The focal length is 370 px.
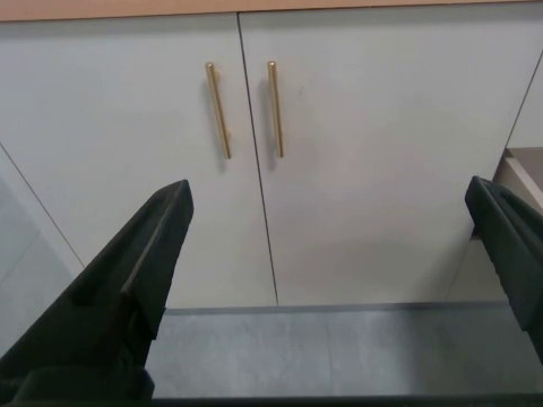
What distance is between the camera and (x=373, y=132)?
0.543 metres

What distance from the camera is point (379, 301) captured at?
848mm

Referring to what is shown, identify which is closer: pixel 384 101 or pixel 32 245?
pixel 384 101

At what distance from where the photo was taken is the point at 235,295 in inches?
32.86

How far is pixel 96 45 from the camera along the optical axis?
479 millimetres

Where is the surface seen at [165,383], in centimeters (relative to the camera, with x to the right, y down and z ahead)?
(-24.1, 41.5, 85.7)

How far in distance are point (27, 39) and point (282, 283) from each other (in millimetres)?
591

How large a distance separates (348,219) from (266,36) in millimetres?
350

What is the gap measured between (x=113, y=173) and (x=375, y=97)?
426 mm

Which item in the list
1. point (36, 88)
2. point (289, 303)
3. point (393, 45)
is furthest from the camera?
point (289, 303)

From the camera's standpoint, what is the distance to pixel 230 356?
0.887 metres

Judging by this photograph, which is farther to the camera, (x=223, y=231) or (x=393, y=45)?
(x=223, y=231)

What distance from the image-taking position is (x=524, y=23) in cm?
42.5

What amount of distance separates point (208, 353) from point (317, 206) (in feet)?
1.626

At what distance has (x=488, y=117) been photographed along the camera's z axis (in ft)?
1.689

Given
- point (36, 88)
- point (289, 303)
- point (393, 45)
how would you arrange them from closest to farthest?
point (393, 45)
point (36, 88)
point (289, 303)

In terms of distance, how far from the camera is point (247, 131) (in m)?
0.551

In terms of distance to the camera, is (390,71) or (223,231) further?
(223,231)

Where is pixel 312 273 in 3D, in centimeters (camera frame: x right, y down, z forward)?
(8.9, 14.8, 77.8)

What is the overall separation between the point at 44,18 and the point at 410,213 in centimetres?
60.4

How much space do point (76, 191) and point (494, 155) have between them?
2.278ft

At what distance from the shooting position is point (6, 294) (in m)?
0.625

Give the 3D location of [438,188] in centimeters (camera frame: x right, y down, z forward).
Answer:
(28.8, -2.6, 60.9)
